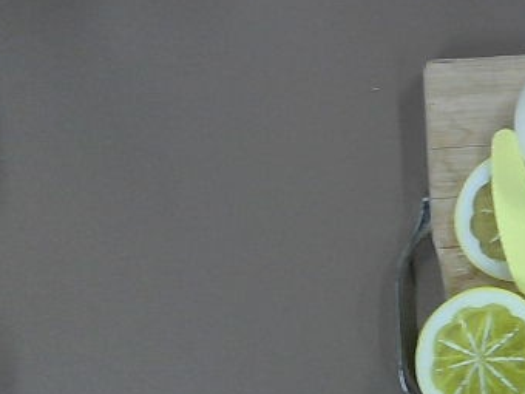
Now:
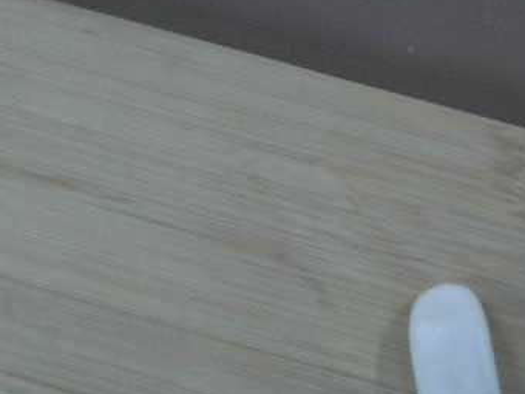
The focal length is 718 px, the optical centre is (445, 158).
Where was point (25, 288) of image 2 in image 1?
out of view
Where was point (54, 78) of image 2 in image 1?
out of view
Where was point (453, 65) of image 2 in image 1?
out of view
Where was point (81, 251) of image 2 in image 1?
out of view
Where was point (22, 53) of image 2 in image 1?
out of view
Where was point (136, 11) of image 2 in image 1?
out of view
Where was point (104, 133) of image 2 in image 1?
out of view
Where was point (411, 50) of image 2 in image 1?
out of view
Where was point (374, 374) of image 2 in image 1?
out of view
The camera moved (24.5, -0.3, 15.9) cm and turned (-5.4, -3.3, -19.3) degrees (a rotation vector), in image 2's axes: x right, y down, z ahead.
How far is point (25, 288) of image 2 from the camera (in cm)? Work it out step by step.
In image 1: out of view, so can't triangulate
Depth ≈ 16.7 cm
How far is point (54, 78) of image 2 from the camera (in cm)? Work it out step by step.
In image 1: out of view, so can't triangulate
Depth ≈ 16.3 cm
